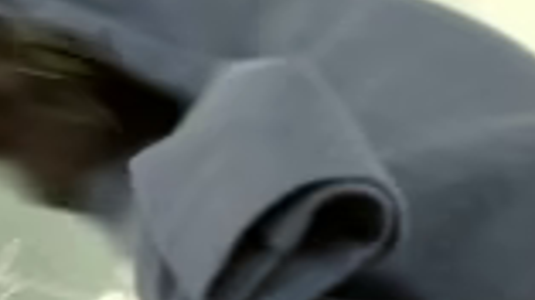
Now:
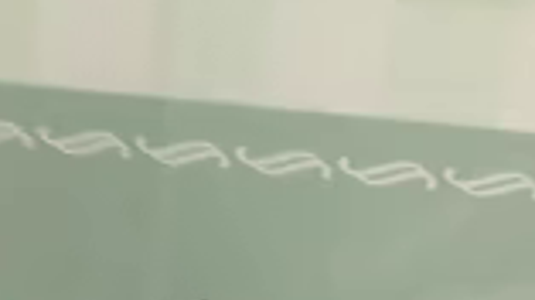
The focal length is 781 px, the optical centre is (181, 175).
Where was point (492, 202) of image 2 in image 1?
out of view
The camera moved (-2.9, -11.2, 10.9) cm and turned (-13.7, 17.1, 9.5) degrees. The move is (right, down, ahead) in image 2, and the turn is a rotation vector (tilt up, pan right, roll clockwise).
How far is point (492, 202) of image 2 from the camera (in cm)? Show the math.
In image 1: out of view, so can't triangulate
Depth by eye ≈ 30.3 cm
